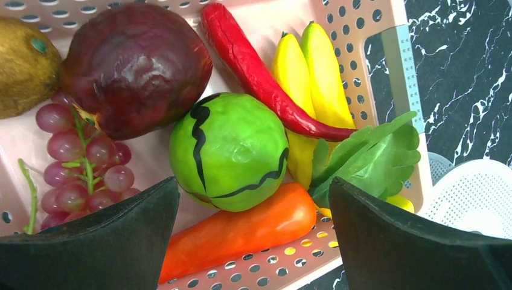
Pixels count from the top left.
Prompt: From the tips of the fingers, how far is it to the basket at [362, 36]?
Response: 14.6 cm.

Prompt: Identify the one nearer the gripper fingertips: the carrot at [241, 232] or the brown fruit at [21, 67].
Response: The carrot.

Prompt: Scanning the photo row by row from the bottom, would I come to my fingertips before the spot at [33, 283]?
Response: No.

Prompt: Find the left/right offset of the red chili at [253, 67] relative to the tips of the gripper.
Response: 0.1 cm right.

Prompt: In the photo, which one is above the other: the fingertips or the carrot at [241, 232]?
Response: The fingertips.

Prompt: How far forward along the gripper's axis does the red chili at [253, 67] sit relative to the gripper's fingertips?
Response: 8.3 cm.

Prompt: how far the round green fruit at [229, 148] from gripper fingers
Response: 2.3 cm.

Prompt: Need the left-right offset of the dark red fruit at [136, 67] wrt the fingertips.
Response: 5.9 cm left.

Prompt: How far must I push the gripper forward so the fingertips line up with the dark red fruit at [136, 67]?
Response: 3.6 cm.

